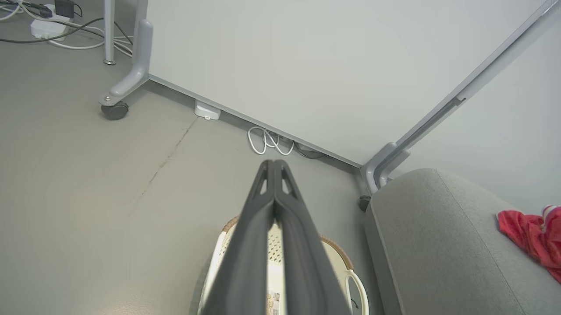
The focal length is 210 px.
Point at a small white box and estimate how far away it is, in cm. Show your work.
Pixel: (205, 110)
Edge pixels: (195, 106), (218, 117)
Size in pixels = sqrt((218 - 195)**2 + (117 - 106)**2) = 25 px
Real size ~ 9.0 cm
Depth = focal length * real size / size in pixels = 210 * 9.0 / 25 = 75.6 cm
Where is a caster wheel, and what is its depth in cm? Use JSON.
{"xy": [115, 112], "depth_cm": 60.5}
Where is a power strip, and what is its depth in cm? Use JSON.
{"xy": [45, 29], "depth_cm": 71.4}
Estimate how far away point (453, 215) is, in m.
0.481
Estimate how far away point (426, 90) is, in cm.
71.0
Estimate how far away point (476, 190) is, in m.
0.552
